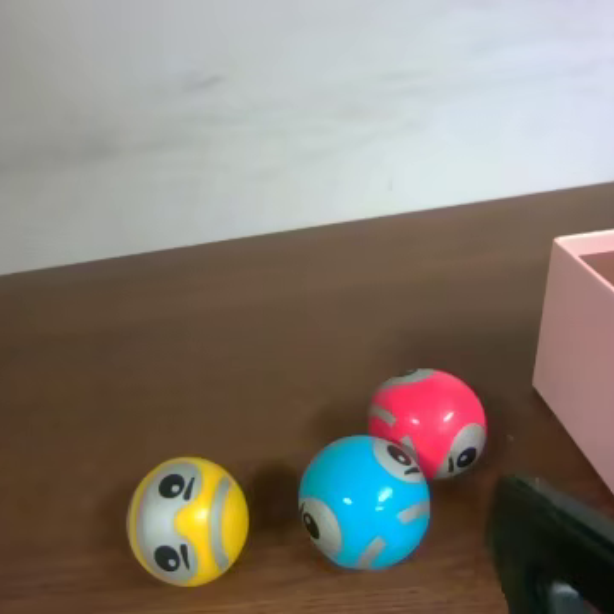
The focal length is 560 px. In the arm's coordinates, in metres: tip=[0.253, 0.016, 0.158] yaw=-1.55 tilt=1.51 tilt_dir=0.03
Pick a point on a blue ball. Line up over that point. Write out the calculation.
Blue ball: pixel (362, 502)
Spot straight below the gripper: below the picture
Gap right in the picture ≈ 0.038 m
Gap up in the picture ≈ 0.096 m
Picture right, in the arm's axes = (cos(yaw), sin(yaw)) = (cos(-1.55), sin(-1.55)) = (0.021, -1.000)
Picture up, in the arm's axes = (-sin(yaw), cos(yaw)) = (1.000, 0.021)
Move = gap right × picture right + gap up × picture up = 0.038 × (0.021, -1.000) + 0.096 × (1.000, 0.021) = (0.097, -0.036) m
Target = tip + move = (0.253, 0.016) + (0.097, -0.036) = (0.350, -0.020) m
Length of the move = √(0.097² + (-0.036)²) = 0.103 m
Lined up before moving (within 0.02 m)? 0.103 ≥ 0.02, so no
